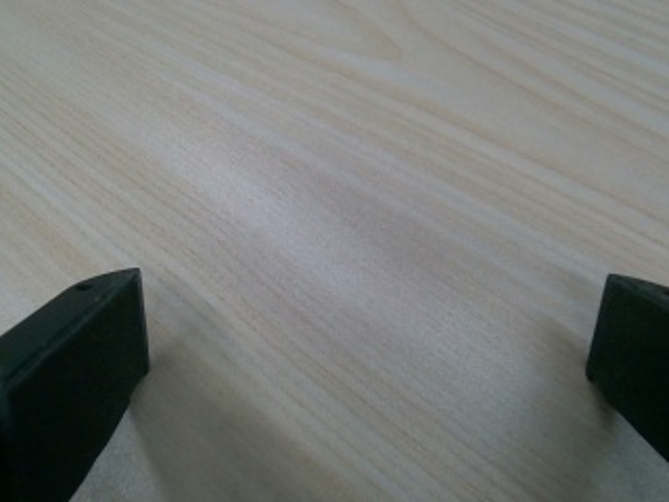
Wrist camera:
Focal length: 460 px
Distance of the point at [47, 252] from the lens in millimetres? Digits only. 108
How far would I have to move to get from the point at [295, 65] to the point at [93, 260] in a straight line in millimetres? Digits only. 81
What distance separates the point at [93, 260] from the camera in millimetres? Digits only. 107
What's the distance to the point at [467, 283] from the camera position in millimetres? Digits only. 108
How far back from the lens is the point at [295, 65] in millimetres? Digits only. 139
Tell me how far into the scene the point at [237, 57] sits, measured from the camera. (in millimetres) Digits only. 140
